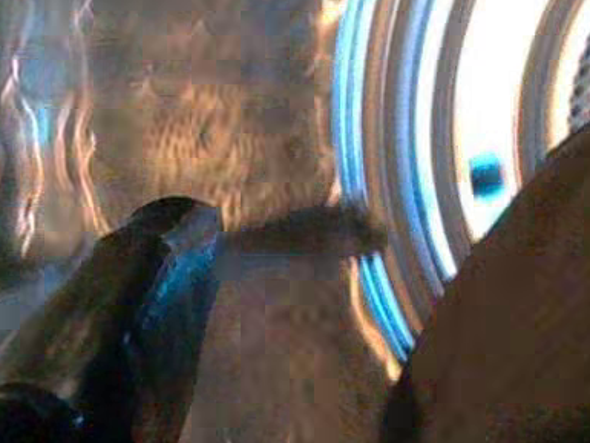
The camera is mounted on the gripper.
What's the camera's distance to the point at (x=256, y=132)?
A. 421 mm
B. 206 mm
C. 858 mm
D. 1751 mm
A
The point at (x=117, y=301) is how far from the camera?
A. 124 mm
B. 225 mm
C. 68 mm
C
I need the actual distance from the point at (x=124, y=108) to the point at (x=394, y=173), not the on-screen one.
A. 191 mm
B. 396 mm
C. 824 mm
A
